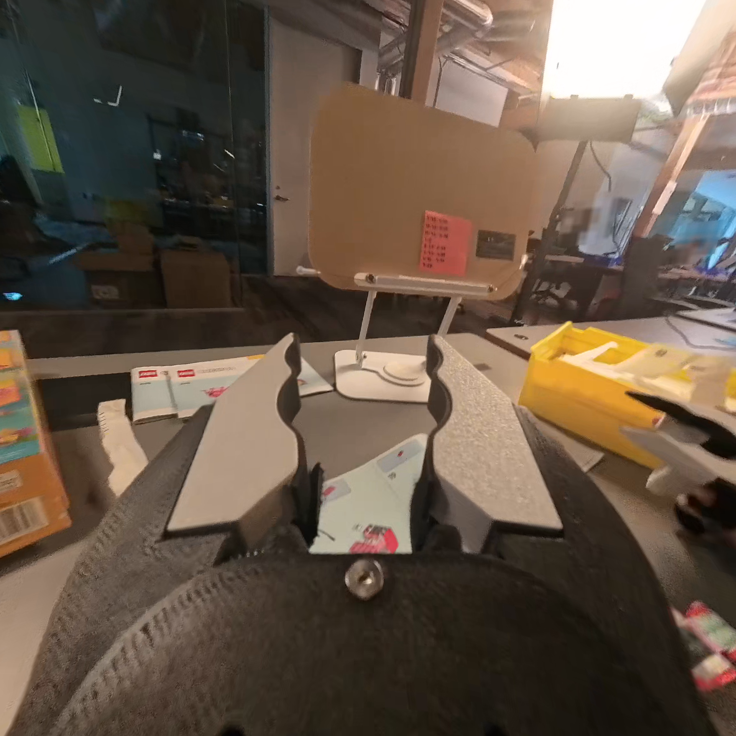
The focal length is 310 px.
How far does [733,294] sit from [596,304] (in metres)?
1.936

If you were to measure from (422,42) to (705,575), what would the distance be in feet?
10.895

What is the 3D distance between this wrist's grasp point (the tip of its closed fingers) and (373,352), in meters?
0.437

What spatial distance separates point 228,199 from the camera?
3634 millimetres

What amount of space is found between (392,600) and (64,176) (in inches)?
191.29

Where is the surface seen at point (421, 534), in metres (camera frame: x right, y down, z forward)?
(0.045, 0.143, 0.264)

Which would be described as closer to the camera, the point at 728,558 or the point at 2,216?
the point at 728,558

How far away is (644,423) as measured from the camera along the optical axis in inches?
14.92

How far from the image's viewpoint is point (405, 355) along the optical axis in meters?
0.600

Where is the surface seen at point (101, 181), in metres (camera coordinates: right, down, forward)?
(-2.841, -1.987, 3.290)

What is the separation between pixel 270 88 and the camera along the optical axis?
3108 mm

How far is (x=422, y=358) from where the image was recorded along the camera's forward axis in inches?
23.63

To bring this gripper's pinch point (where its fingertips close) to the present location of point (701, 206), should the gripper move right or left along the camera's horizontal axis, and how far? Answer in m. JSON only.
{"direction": "right", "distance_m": 4.914}

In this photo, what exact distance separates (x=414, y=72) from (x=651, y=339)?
265.4 centimetres

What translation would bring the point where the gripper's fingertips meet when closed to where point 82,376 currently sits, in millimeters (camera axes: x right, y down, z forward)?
(-368, 26, 246)

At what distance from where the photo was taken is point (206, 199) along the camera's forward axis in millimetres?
3589

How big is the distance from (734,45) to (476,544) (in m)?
7.278

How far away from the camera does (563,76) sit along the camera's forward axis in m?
0.658

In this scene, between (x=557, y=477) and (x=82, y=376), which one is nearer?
(x=557, y=477)

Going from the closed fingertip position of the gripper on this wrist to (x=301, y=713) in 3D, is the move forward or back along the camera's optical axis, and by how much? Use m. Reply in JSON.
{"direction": "back", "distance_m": 0.114}

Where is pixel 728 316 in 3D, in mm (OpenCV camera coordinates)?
(1723, -246, 1476)

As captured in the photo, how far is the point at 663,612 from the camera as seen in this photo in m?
0.050

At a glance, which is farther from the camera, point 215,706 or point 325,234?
point 325,234

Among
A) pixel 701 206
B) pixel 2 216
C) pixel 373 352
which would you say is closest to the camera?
pixel 373 352

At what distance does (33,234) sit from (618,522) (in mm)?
4480

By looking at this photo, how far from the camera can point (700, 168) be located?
4509 millimetres

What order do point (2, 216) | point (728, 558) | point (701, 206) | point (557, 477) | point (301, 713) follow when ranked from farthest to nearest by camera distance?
point (701, 206)
point (2, 216)
point (728, 558)
point (557, 477)
point (301, 713)
